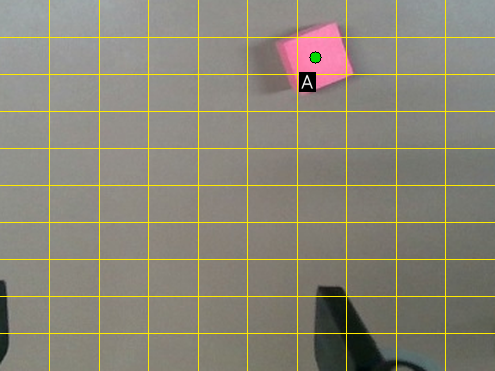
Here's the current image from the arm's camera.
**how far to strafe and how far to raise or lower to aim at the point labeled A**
right by 13.7cm, up by 9.0cm

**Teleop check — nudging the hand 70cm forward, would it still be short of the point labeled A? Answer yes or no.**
no

